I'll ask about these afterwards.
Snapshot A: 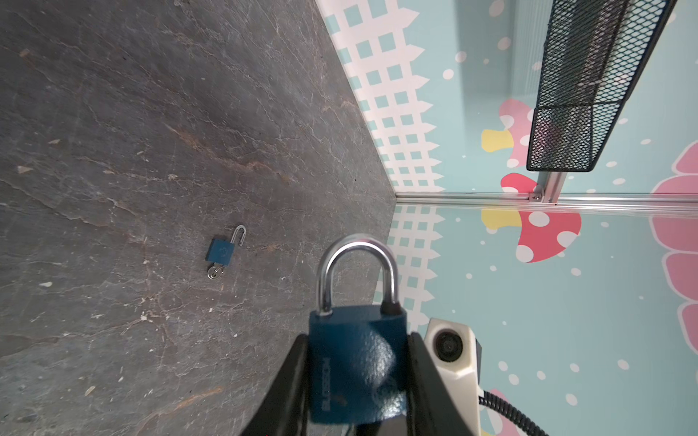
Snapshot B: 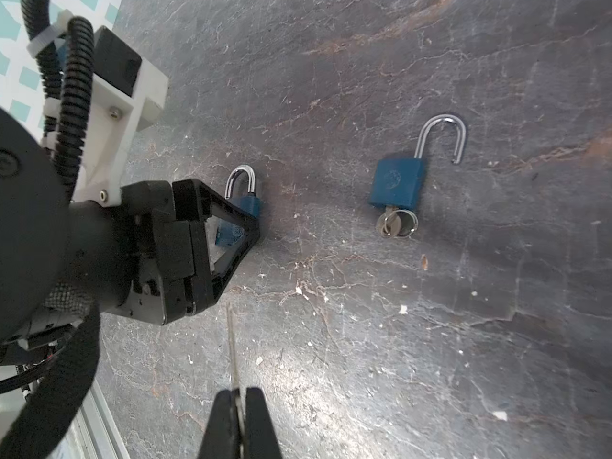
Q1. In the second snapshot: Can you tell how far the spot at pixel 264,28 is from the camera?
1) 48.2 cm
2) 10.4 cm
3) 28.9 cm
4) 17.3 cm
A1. 3)

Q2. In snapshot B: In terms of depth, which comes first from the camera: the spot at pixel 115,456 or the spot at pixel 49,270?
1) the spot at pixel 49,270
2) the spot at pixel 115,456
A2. 1)

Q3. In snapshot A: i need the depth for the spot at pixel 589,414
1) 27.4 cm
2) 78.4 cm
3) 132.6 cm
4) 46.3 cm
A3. 4)

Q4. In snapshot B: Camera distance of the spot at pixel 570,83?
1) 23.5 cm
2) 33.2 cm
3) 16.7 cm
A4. 3)

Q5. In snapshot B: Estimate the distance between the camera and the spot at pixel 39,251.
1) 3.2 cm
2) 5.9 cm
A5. 2)

